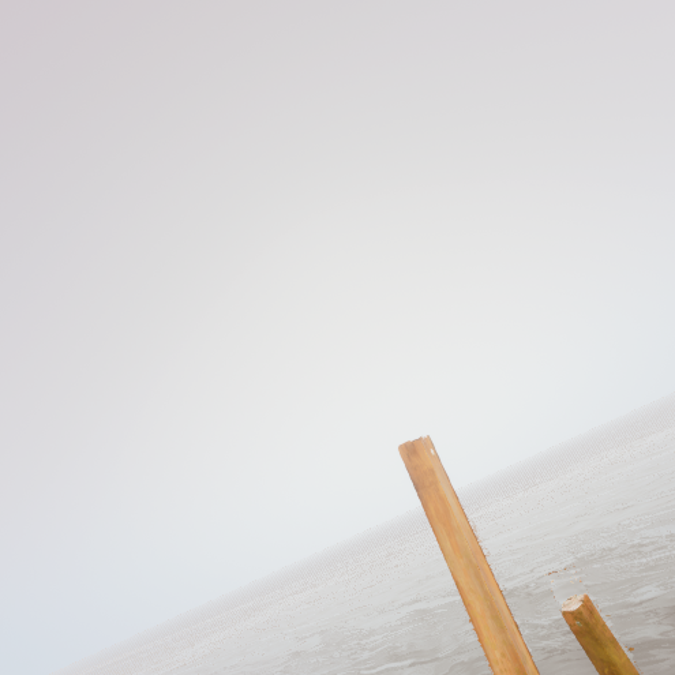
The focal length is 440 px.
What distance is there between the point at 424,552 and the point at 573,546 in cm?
3624

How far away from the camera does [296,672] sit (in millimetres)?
27500

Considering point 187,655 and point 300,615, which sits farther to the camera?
point 187,655

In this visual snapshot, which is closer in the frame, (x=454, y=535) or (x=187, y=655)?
(x=454, y=535)

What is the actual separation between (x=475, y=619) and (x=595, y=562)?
923 inches

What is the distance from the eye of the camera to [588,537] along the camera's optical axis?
95.9ft

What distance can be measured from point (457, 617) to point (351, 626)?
42.5 ft

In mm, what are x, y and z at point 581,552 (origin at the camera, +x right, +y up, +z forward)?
(13276, -11741, 26386)

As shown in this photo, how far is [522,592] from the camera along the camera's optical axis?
23.7 metres

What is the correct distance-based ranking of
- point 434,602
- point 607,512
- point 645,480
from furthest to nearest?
point 645,480 > point 607,512 > point 434,602

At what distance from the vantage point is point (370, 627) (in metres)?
30.9

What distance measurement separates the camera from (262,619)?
68.8 m

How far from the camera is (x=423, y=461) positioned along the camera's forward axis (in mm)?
4991

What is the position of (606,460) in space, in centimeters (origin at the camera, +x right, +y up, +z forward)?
(4463, -2018, 7951)

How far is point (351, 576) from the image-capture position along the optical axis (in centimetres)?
7564

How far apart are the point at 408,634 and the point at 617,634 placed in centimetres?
1321

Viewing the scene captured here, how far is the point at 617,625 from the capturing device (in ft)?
51.1

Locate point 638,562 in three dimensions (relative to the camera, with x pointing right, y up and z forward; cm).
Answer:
(1273, -950, 2068)

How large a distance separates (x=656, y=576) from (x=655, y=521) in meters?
9.54

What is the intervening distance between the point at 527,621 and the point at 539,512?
35618mm

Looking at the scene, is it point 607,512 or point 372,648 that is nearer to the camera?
point 372,648

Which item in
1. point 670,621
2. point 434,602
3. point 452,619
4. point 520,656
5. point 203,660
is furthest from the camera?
point 203,660

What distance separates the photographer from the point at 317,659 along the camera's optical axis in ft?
94.0
